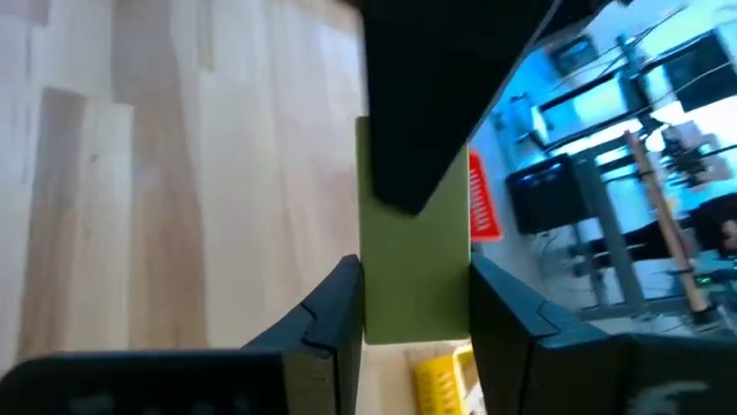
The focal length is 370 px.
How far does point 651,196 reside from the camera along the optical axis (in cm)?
236.9

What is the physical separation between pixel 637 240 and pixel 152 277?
9.649ft

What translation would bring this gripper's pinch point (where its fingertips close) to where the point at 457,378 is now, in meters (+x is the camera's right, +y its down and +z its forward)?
(0.064, 0.130, 0.216)

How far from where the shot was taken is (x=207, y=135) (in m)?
0.27

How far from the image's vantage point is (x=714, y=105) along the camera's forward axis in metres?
2.54

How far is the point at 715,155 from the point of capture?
2.49 m

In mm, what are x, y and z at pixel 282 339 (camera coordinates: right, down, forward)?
(-15, 21, 61)

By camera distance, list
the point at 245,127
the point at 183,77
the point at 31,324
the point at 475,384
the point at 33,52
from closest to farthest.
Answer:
the point at 31,324
the point at 33,52
the point at 183,77
the point at 245,127
the point at 475,384

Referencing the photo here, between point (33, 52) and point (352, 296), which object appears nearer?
point (352, 296)

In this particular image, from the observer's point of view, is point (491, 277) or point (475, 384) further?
point (475, 384)

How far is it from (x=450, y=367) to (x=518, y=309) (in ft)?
0.94

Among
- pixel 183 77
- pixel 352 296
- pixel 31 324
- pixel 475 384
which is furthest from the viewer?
pixel 475 384

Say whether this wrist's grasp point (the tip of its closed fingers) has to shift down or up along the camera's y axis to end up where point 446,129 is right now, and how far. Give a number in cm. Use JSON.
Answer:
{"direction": "up", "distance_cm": 3.6}

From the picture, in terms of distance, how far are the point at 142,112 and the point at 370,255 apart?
224 mm

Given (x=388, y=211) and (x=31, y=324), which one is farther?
(x=31, y=324)

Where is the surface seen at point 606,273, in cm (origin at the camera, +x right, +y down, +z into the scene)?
(178.5, 49.6, 283.1)

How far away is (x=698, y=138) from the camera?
2553 mm

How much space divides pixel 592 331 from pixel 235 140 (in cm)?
27.7

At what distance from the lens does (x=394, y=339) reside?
0.10m

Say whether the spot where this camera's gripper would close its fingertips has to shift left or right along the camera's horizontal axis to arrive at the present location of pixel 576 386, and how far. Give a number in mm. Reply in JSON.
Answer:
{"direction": "right", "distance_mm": 18}

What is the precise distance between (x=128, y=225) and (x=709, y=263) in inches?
117.18

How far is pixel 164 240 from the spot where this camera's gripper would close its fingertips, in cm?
18.6

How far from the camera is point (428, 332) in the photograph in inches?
3.92

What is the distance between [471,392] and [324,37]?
393mm

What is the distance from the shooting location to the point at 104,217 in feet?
0.69

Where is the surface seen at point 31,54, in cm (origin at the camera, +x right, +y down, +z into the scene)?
(-19.5, -8.8, 21.0)

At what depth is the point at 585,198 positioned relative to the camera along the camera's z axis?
255.6 centimetres
